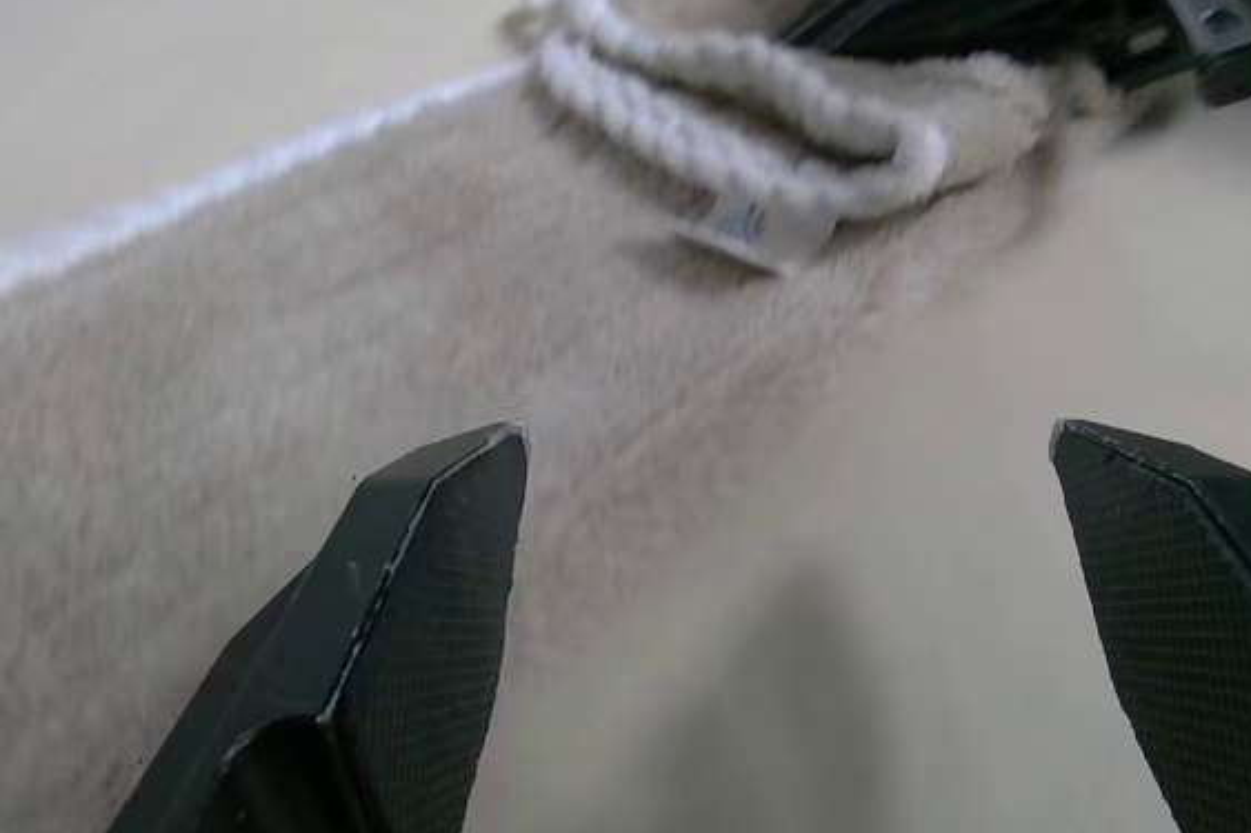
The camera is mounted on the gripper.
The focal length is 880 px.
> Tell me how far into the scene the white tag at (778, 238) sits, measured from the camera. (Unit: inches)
Looks like 7 inches.
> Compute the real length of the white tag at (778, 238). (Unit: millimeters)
Looks like 25 millimeters.
